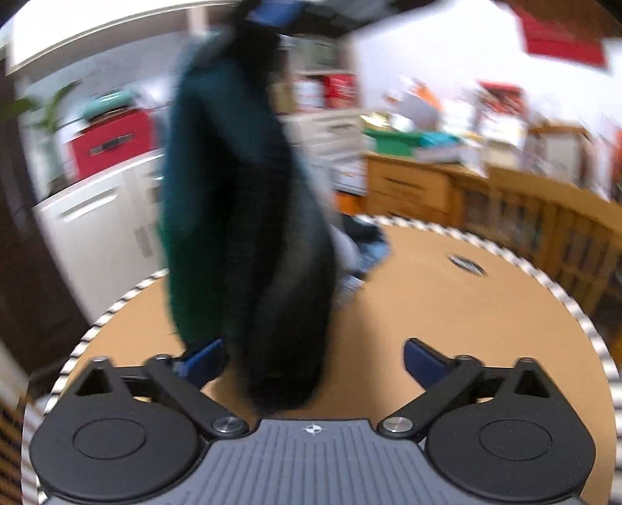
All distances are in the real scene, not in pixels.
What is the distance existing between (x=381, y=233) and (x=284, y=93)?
96.7 cm

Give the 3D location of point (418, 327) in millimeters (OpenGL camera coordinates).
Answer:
(130, -75, -344)

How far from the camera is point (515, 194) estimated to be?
2.123 ft

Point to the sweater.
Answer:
(248,217)

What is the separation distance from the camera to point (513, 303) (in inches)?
13.47

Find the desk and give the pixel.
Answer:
(466, 310)

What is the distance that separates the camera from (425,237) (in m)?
0.531

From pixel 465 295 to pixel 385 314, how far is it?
12.5 centimetres

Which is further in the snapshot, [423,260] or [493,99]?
[493,99]

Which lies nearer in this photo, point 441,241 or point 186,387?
point 186,387

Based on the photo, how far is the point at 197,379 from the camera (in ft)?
0.331

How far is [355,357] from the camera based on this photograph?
32.3 cm

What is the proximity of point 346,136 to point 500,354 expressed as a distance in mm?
1254

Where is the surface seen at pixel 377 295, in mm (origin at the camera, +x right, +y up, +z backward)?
(89, -40, -408)

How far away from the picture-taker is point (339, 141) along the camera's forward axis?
1293mm

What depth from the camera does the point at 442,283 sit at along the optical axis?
1.337 feet

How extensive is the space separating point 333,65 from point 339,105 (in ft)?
0.725

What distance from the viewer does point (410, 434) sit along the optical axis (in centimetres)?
5.4

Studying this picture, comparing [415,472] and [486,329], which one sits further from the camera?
[486,329]
